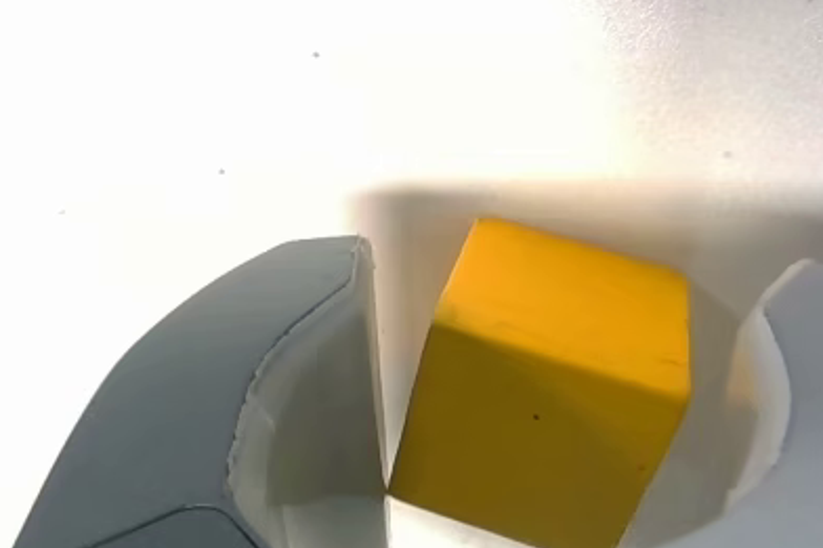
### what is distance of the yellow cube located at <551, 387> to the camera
125mm

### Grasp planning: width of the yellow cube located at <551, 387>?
39mm

